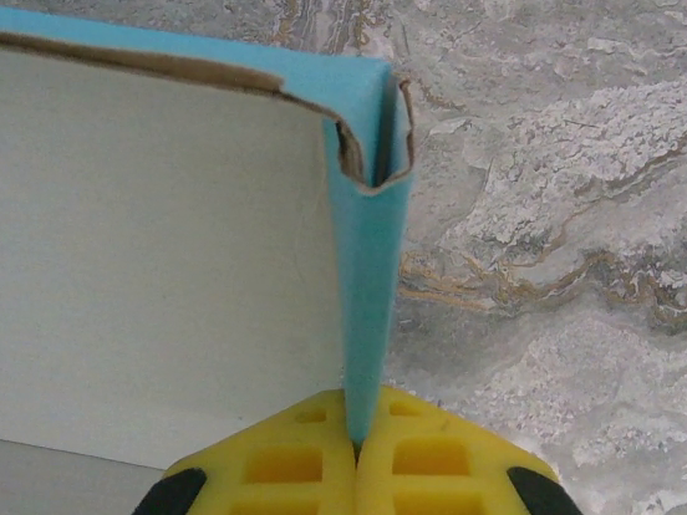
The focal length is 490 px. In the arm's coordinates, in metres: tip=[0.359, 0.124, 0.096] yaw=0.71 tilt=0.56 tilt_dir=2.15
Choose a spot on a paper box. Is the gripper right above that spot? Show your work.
Paper box: at (225, 259)
Going straight down, the gripper lands at: (337, 358)
Gap right in the image ≈ -0.035 m
Gap up in the image ≈ 0.034 m
Image right, in the arm's axes = (cos(yaw), sin(yaw)) = (cos(0.71), sin(0.71)) = (0.758, 0.652)
Image up, in the arm's axes = (-sin(yaw), cos(yaw)) = (-0.652, 0.758)
Move = gap right * image right + gap up * image up = -0.035 * (0.758, 0.652) + 0.034 * (-0.652, 0.758) = (-0.049, 0.003) m
Goal = tip + move = (0.359, 0.124) + (-0.049, 0.003) = (0.310, 0.127) m
Length of the move = sqrt((-0.049)^2 + 0.003^2) = 0.049 m
Lined up (within 0.02 m)? 0.049 >= 0.02, so no
